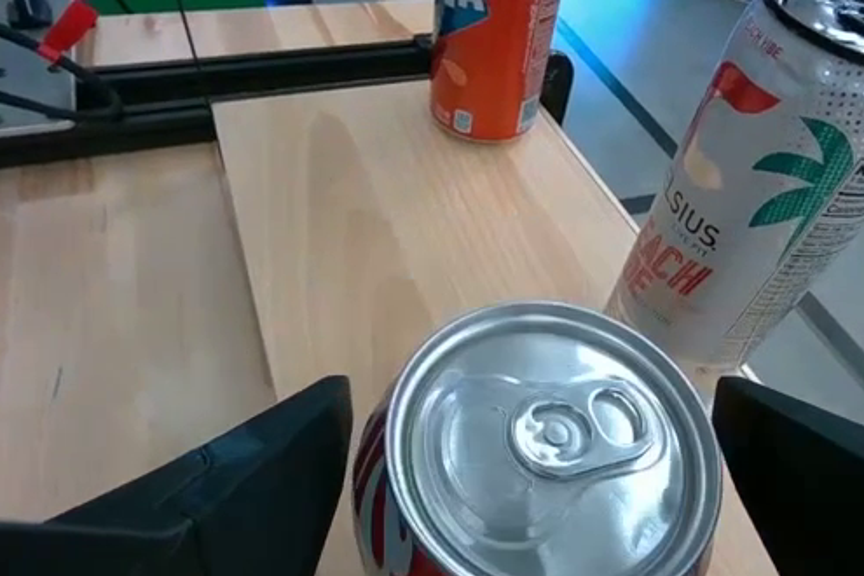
If the silver can near [840, 88] is nudged a bit to the left in the camera view, does the horizontal gap between it and the red cola can near [538, 463] shrink? Answer: yes
Which side of the red cola can near [538, 463] is the midpoint between the red cola can near [538, 463] and the silver can near [840, 88], right or left? Answer: right
